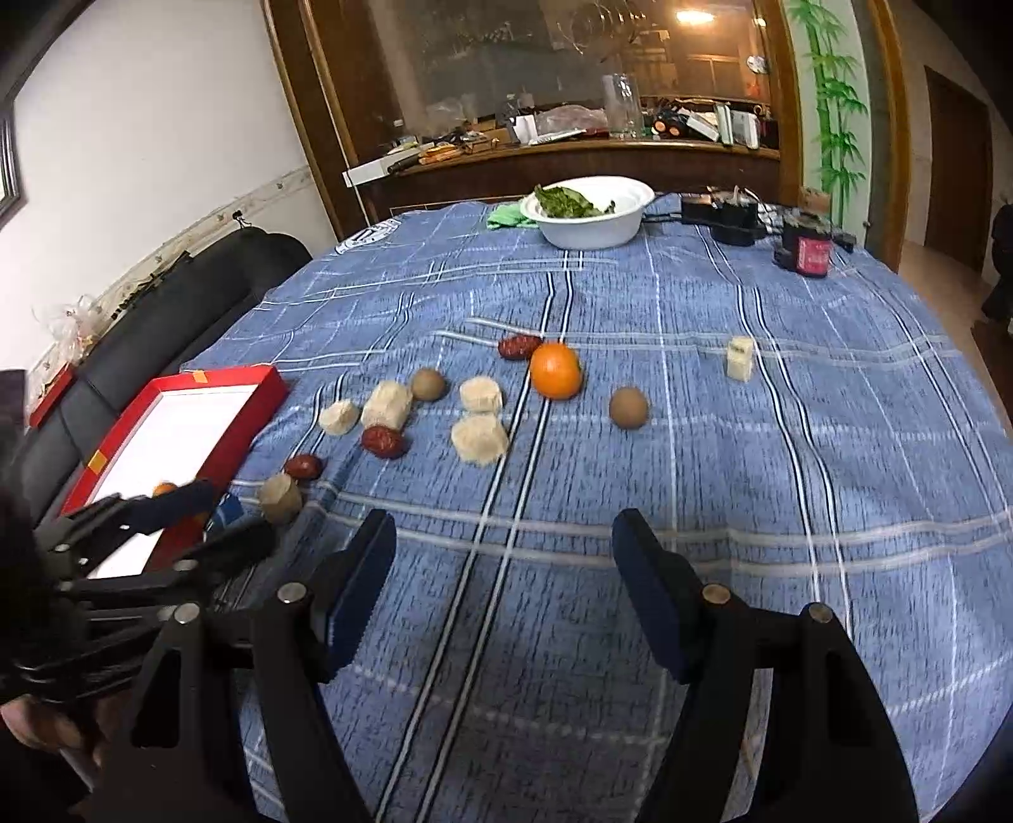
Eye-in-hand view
To give the brown fruit at <385, 441> more sideways clearance from the orange fruit at <554, 367>, which way should the brown fruit at <385, 441> be slid in the image, right or left? Return JSON. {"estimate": "left"}
If you numbered the orange fruit at <554, 367> and the brown fruit at <385, 441> from right to left, which would get number 1: the orange fruit at <554, 367> or the brown fruit at <385, 441>? Return JSON. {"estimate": "the orange fruit"}
